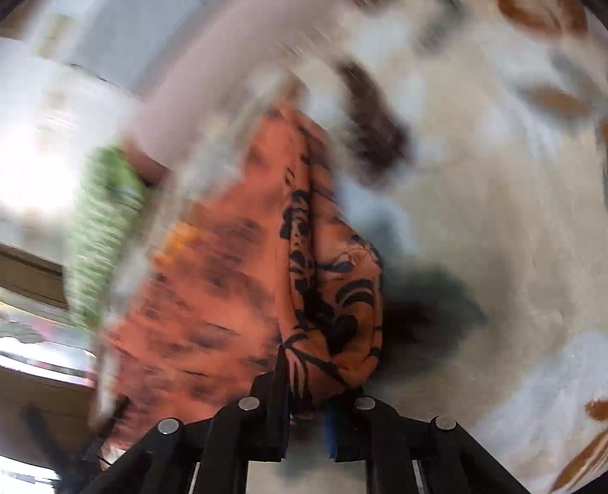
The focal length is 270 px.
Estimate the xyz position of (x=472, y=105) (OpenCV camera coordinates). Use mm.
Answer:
(116, -104, 137)

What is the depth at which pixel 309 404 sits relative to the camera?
0.087 meters

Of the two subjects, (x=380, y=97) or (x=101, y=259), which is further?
(x=101, y=259)

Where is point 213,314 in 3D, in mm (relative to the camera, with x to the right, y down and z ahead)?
(-76, 55, 207)

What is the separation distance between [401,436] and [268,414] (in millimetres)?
43

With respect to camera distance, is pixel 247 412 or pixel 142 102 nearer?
pixel 247 412

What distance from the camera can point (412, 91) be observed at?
0.600 ft

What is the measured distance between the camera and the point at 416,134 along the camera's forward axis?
16.3 cm

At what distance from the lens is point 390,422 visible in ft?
0.209

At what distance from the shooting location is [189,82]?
0.490m

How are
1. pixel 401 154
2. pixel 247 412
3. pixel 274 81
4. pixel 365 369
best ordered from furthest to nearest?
pixel 274 81, pixel 401 154, pixel 365 369, pixel 247 412

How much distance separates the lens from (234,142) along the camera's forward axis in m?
0.383

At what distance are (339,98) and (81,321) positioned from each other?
3.167 ft

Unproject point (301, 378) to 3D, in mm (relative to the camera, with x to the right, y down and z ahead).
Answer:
(-1, 48, 89)

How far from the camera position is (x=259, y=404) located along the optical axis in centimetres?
7.4

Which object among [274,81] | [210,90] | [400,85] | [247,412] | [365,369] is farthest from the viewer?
[210,90]

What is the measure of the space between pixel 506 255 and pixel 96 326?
3.443 feet

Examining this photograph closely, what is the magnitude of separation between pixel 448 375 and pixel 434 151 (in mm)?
131

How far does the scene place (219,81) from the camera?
1.621ft

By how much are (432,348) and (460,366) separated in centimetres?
1.7

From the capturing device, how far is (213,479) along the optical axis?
0.042 meters

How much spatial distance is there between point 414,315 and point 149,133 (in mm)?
710

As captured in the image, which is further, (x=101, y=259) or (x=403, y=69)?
(x=101, y=259)
